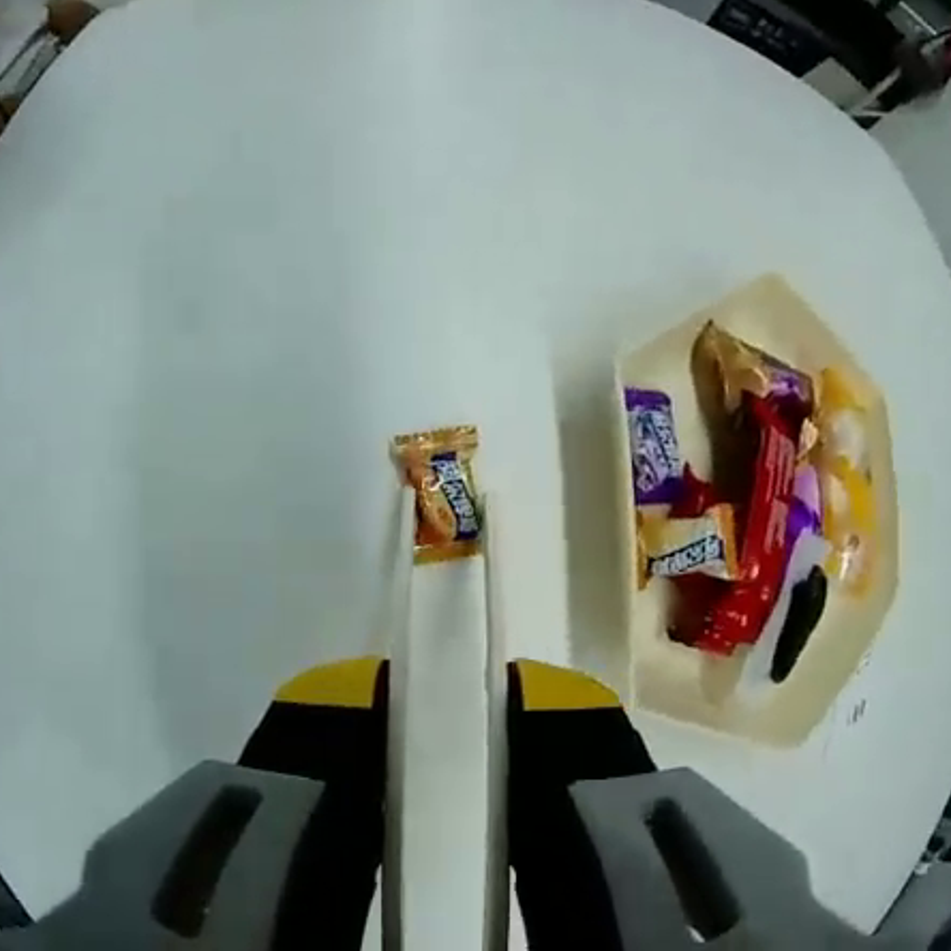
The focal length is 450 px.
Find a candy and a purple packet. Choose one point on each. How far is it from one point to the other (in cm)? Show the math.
Candy: at (435, 459), depth ≈ 15.2 cm
Purple packet: at (654, 446), depth ≈ 15.2 cm
Offset across the image ≈ 7.9 cm
Depth offset = 15.2 - 15.2 = 0.0 cm
Total distance = √(offset across the image² + depth offset²) = √(7.9² + 0.0²) = 7.9 cm
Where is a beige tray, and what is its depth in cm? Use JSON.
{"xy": [686, 684], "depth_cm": 15.0}
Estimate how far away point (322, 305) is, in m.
0.161
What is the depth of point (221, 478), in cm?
14.7
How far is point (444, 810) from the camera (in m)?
0.138
